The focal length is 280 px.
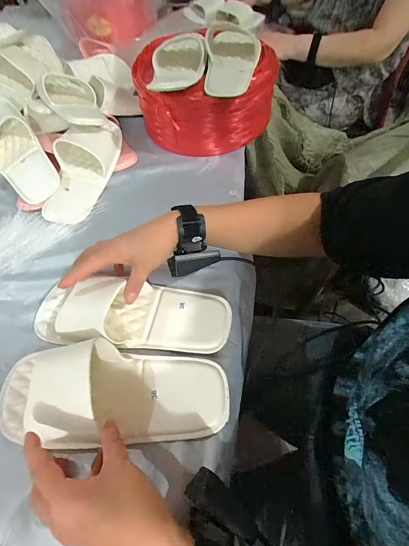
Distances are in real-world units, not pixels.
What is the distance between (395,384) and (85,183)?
0.569 m

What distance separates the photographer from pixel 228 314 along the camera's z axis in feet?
1.270

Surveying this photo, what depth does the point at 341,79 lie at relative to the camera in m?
0.810

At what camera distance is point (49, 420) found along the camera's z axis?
305 millimetres

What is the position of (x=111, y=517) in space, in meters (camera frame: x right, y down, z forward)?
(-0.075, 0.196, 0.228)

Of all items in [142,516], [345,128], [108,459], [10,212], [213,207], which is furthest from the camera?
[345,128]

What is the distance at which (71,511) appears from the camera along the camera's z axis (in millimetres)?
227

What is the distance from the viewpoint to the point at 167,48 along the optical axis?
1.897ft

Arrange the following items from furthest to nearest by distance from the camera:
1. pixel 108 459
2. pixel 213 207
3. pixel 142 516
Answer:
pixel 213 207, pixel 108 459, pixel 142 516

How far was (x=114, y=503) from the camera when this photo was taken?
23.5cm

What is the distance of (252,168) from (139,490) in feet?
2.106

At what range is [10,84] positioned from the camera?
2.076ft

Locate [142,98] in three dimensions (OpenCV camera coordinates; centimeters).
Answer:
(-12.5, -35.0, 57.0)

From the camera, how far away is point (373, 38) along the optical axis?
73.5 centimetres

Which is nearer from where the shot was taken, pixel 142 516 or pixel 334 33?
pixel 142 516

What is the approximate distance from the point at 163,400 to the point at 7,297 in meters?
0.295

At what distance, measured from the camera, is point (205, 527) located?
0.821ft

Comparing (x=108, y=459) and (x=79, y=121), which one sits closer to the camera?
(x=108, y=459)

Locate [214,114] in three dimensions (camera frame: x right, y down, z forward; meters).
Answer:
(0.019, -0.285, 0.512)

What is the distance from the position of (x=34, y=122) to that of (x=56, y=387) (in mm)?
575

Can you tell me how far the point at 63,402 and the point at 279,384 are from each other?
29.4 centimetres

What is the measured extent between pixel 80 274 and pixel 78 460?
21.5cm

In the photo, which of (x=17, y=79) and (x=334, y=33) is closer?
(x=17, y=79)
